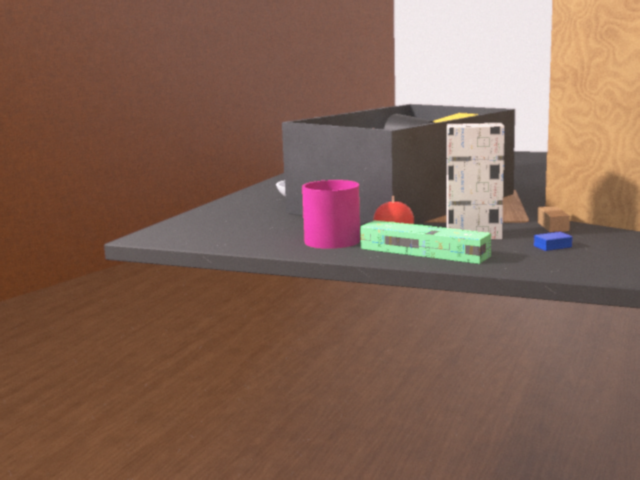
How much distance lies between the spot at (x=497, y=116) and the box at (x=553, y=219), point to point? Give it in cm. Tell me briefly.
Just about 30 cm.

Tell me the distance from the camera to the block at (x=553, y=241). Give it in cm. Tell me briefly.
It's about 127 cm away.

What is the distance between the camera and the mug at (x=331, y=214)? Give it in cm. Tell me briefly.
It's 131 cm away.

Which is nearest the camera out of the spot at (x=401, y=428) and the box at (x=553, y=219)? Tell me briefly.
the box at (x=553, y=219)

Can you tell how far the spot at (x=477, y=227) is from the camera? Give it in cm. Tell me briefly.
Roughly 134 cm from the viewpoint.

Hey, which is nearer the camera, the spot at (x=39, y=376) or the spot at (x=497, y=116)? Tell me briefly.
It looks like the spot at (x=497, y=116) is nearer.

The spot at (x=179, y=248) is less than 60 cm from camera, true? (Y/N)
N

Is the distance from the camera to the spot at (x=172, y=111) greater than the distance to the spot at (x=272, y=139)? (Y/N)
N

